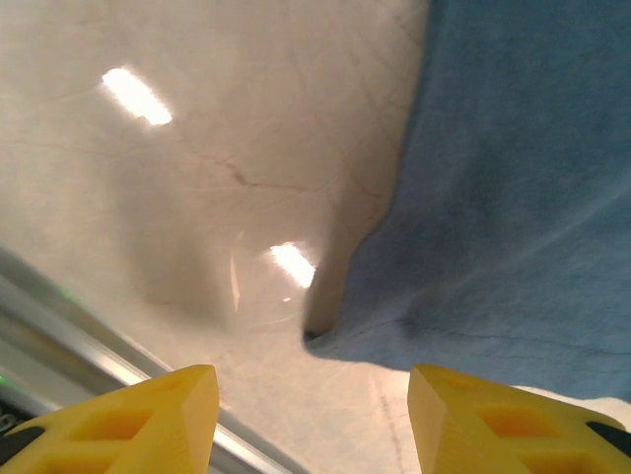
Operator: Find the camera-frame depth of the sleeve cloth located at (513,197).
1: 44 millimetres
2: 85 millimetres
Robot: 2
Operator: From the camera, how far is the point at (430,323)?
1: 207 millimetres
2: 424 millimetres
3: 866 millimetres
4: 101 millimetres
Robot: 4
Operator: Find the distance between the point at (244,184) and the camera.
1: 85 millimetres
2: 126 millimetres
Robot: 1
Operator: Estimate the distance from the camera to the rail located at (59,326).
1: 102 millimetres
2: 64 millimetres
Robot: 1
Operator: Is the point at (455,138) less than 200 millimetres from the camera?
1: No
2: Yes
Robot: 2
